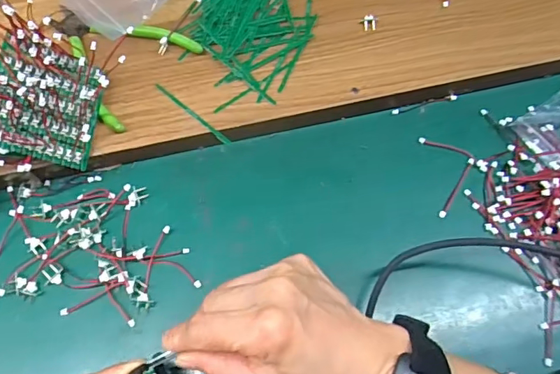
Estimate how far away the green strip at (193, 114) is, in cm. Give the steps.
Opposite edges: (158, 84), (228, 144)
Physical size ≈ 7.6 cm
Size in the image = √((228 - 158)² + (144 - 84)²) = 92 px
Focal length ≈ 480 px
Depth = focal length × physical size / size in the image = 480 × 7.6 / 92 = 39.7 cm
